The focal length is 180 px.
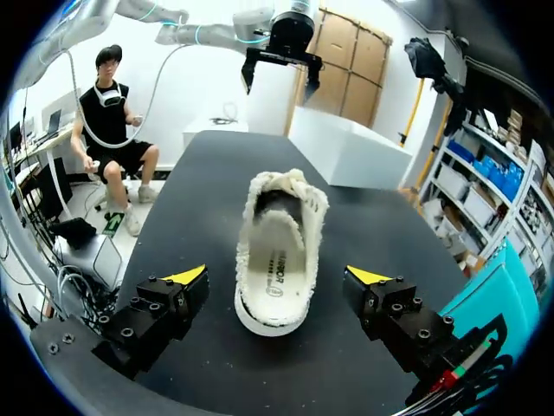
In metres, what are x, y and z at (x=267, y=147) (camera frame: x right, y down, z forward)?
(-0.037, -0.187, 0.572)

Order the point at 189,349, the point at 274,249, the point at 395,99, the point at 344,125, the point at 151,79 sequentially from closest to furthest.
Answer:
the point at 189,349, the point at 274,249, the point at 344,125, the point at 151,79, the point at 395,99

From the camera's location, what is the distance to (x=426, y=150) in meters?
1.553

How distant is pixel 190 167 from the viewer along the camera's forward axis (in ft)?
1.271

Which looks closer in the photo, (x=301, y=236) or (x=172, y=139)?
(x=301, y=236)

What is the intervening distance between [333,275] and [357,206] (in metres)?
0.211

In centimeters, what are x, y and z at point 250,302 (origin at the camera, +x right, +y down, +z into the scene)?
(-2.4, 8.4, 14.4)

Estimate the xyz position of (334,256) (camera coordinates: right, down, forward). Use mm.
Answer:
(84, 76, 258)

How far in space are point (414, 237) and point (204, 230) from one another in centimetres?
43.4

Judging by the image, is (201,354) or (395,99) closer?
(201,354)

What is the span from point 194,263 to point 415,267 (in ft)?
1.223

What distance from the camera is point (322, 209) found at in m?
0.186

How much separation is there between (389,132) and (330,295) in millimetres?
1922

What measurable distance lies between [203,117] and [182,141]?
30.8cm

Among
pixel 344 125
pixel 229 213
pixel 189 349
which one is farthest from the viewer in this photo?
pixel 344 125

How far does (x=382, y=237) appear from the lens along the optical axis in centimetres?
31.9

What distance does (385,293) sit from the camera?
62 mm

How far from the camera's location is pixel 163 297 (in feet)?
0.204

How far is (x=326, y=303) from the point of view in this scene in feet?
0.631

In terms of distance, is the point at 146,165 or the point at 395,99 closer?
the point at 146,165

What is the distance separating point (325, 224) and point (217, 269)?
0.199m

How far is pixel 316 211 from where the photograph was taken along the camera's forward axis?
19.3 centimetres

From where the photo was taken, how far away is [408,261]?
0.894ft
